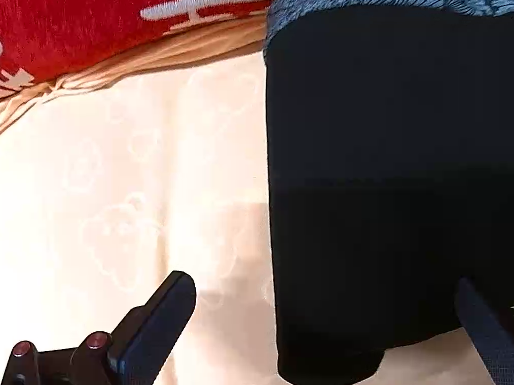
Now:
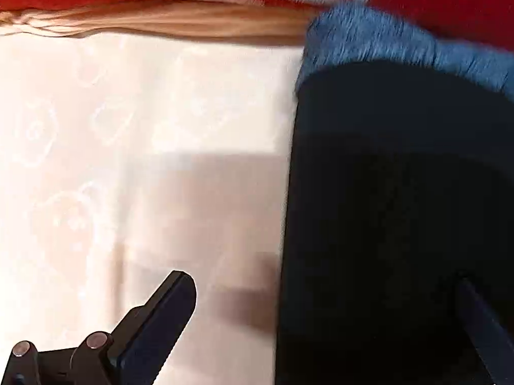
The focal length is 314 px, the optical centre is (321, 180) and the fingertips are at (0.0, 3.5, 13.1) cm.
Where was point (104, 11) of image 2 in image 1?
[119, 60]
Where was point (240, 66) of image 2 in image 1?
[236, 74]
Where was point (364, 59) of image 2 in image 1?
[296, 18]
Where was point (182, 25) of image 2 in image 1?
[183, 54]
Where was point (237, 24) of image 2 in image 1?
[225, 40]
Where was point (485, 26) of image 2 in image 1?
out of view
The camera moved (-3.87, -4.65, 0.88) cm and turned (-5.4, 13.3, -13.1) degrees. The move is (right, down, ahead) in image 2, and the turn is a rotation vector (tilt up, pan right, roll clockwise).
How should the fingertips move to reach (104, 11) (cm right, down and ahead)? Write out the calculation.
In image 1: (119, 60)
Lens distortion: large, but it mostly cancels out here
With the camera's turn undone = (119, 60) rotated by (5.4, -13.3, 13.1) degrees = (28, -69)
Disparity in y = -69 - 11 = -80 px
Pixels from centre = -69 - 180 = -249 px
Depth = (focal length * move down - pixels from centre * move ahead) / disparity = (314 * (-4.65) - (-249) * 0.88) / (-80) = (-1460.1 - (-219.12)) / (-80) = -1240.98 / (-80) = 15.5 cm
Right of the camera ~ -15.1 cm
Down from the camera ~ -11.7 cm
From the fingertips = (right, down, depth) - fingertips = (-15.1, -11.7, 15.5) - (0.0, 3.5, 13.1) = (-15.1, -15.2, 2.4) cm
Between the fingers? no
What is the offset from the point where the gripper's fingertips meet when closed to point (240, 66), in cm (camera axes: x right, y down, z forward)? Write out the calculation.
In image 1: (236, 74)
Lens distortion: small
With the camera's turn undone = (236, 74) rotated by (5.4, -13.3, 13.1) degrees = (181, 1)
Disparity in y = 1 - 66 = -65 px
Pixels from centre = 1 - 180 = -179 px
Depth = (focal length * move down - pixels from centre * move ahead) / disparity = (314 * (-4.65) - (-179) * 0.88) / (-65) = (-1460.1 - (-157.52)) / (-65) = -1302.58 / (-65) = 20.0 cm
Right of the camera ~ -5.6 cm
Down from the camera ~ -7.8 cm
From the fingertips = (right, down, depth) - fingertips = (-5.6, -7.8, 20.0) - (0.0, 3.5, 13.1) = (-5.6, -11.3, 6.9) cm
Between the fingers? no
